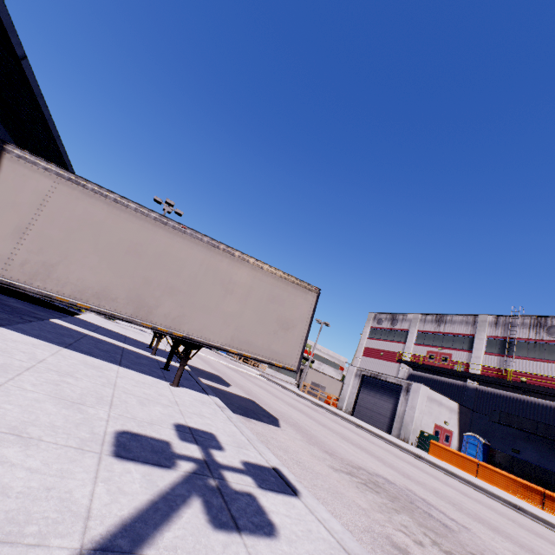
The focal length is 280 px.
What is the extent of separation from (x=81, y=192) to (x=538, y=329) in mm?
35209

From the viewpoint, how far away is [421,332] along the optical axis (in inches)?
1398

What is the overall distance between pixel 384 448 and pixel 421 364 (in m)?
17.5

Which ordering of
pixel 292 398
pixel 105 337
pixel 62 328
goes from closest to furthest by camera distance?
pixel 62 328 → pixel 105 337 → pixel 292 398

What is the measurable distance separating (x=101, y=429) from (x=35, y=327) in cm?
599

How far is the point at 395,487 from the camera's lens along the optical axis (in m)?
7.64

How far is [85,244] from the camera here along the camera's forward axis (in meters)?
6.47

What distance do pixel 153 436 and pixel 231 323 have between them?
14.2ft

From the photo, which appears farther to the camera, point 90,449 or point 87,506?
point 90,449

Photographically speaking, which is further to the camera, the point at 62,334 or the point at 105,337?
the point at 105,337

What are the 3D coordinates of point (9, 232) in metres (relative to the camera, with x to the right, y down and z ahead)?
(-5.67, -0.94, 5.86)

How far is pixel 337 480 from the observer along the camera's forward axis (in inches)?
239

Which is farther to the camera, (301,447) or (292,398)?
(292,398)

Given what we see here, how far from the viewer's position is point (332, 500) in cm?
483

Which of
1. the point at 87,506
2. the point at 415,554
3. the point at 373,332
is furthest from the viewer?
the point at 373,332

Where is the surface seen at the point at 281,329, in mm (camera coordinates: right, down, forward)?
(121, 1631, 8625)

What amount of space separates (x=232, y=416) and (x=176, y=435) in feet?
8.94

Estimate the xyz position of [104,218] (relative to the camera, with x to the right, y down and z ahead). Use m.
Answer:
(-4.18, -1.43, 6.70)

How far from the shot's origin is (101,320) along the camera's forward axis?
17.5m

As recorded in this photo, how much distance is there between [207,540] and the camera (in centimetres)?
218

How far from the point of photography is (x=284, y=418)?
1134 centimetres

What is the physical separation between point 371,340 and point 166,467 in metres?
42.1

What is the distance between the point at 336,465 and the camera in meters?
7.36
